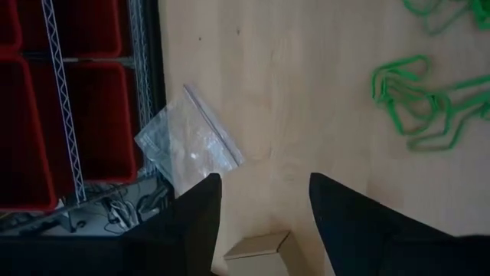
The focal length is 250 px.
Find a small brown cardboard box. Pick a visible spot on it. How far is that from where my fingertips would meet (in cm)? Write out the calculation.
Where the fingertips would meet: at (269, 183), depth: about 11.0 cm
Small brown cardboard box: at (264, 255), depth: about 33.8 cm
Forward = object depth - fingertip depth = 33.8 - 11.0 = 22.8 cm
Right of the fingertips: about 1.4 cm
Down from the fingertips: about 13.9 cm
Distance = sqrt(forward^2 + right^2 + down^2) = sqrt(22.8^2 + 1.4^2 + 13.9^2) = 26.7 cm
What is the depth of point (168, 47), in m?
0.425
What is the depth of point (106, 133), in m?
1.192
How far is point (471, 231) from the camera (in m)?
0.253
